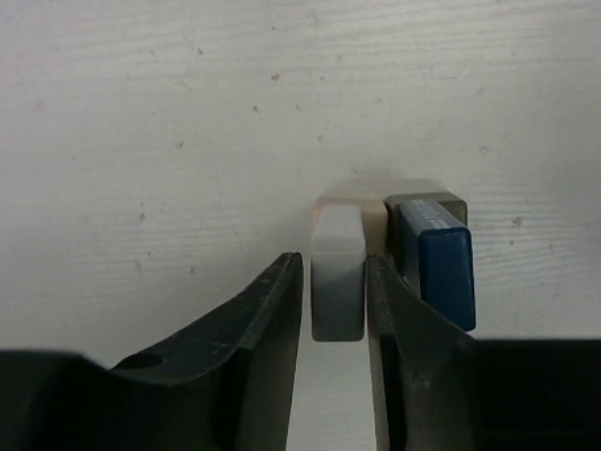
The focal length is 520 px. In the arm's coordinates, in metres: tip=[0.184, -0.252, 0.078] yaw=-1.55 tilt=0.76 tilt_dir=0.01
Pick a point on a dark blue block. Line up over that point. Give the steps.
Dark blue block: pixel (445, 269)
Where the gripper would land: (328, 291)
Error right in the image ≈ 0.033 m
Error up in the image ≈ 0.008 m
Image right, in the arm's axes = (cos(yaw), sin(yaw)) = (cos(-1.55), sin(-1.55)) = (0.021, -1.000)
Image up, in the arm's axes = (-sin(yaw), cos(yaw)) = (1.000, 0.021)
Move = error right × image right + error up × image up = 0.033 × (0.021, -1.000) + 0.008 × (1.000, 0.021) = (0.009, -0.033) m
New position = tip + move = (0.184, -0.252) + (0.009, -0.033) = (0.193, -0.285) m
Distance to move = √(0.009² + (-0.033)²) = 0.034 m
Lined up already (within 0.02 m)? 0.034 ≥ 0.02, so no
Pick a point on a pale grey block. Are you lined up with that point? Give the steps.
Pale grey block: pixel (337, 242)
Where the gripper would land: (328, 291)
Error right in the image ≈ 0.003 m
Error up in the image ≈ 0.015 m
Image right, in the arm's axes = (cos(yaw), sin(yaw)) = (cos(-1.55), sin(-1.55)) = (0.021, -1.000)
Image up, in the arm's axes = (-sin(yaw), cos(yaw)) = (1.000, 0.021)
Move = error right × image right + error up × image up = 0.003 × (0.021, -1.000) + 0.015 × (1.000, 0.021) = (0.015, -0.003) m
New position = tip + move = (0.184, -0.252) + (0.015, -0.003) = (0.199, -0.255) m
Distance to move = √(0.015² + (-0.003)²) = 0.015 m
Lined up (within 0.02 m)? 0.015 < 0.02, so yes
